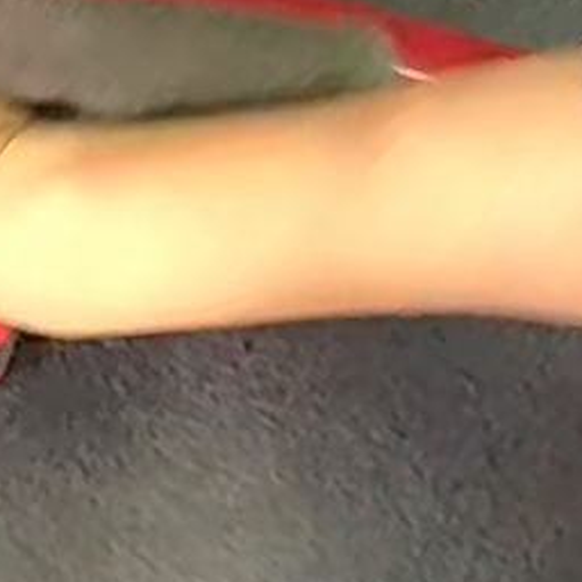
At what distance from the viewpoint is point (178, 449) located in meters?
0.63

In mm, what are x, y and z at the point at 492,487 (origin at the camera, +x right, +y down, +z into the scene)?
(86, 84, 640)

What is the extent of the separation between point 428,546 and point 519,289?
0.997 ft

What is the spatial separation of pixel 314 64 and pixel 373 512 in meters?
0.30

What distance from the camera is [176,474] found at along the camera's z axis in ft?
2.05

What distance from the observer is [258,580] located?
61.6cm

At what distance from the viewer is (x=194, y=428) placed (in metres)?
0.63

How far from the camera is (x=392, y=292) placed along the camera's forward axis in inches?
13.93

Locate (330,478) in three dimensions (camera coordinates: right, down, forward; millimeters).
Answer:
(16, 81, 630)

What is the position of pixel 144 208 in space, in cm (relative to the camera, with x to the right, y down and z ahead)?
(-3.7, -2.1, 35.6)

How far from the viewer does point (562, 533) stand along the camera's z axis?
0.64 m

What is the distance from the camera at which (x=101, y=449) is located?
2.049ft

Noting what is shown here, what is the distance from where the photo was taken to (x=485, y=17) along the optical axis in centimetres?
71.3

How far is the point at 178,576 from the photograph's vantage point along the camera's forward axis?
0.61 m

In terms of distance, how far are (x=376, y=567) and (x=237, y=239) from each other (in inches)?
11.81
